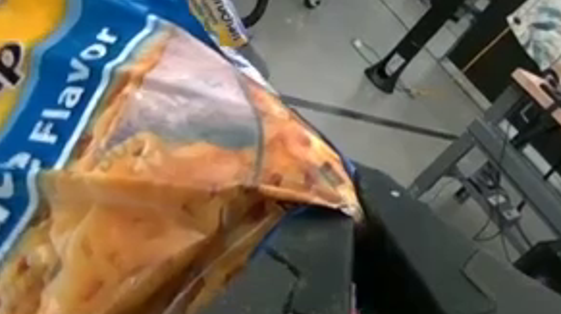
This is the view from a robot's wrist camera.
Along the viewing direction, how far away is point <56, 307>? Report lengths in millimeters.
98mm.
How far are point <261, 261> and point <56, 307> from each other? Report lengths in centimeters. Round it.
4cm.
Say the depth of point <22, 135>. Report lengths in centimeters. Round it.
11cm.
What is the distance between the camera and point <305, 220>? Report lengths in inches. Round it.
3in.
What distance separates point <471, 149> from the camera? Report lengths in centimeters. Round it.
297cm.
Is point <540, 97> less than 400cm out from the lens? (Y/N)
Y.
